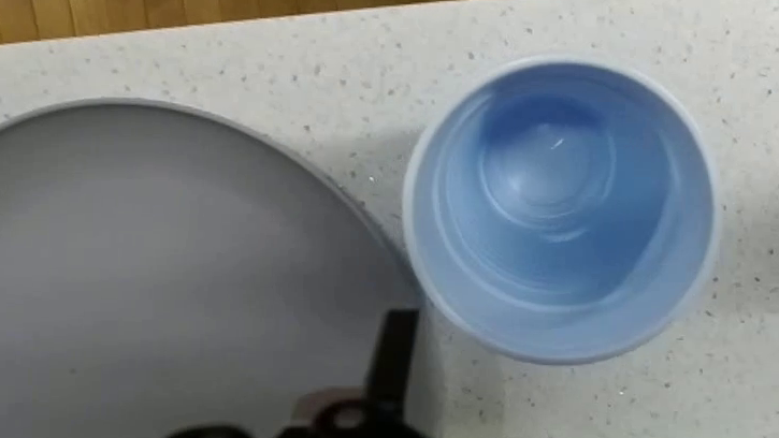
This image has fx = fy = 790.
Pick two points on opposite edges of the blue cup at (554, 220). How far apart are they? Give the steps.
Actual span ≈ 9.1 cm
Edge pixels: (447, 317), (681, 106)
Span in pixels = √((681 − 447)² + (317 − 106)²) = 315 px
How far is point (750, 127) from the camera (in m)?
0.340
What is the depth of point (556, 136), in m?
0.342
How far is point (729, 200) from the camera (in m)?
0.347
